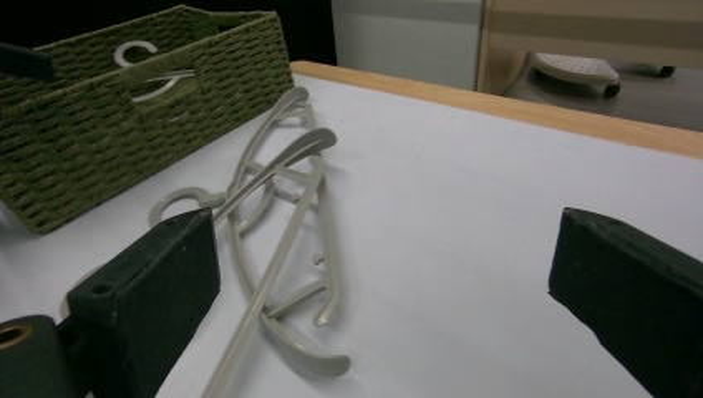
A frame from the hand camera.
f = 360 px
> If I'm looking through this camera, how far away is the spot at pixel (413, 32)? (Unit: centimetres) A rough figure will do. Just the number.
150
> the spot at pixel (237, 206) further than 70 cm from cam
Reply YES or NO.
NO.
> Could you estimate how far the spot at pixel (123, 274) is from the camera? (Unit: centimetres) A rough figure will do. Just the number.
6
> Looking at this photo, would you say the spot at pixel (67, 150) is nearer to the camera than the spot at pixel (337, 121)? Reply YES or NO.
YES.
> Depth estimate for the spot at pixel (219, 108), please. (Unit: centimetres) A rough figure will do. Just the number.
47
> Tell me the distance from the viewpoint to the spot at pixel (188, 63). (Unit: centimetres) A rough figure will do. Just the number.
43
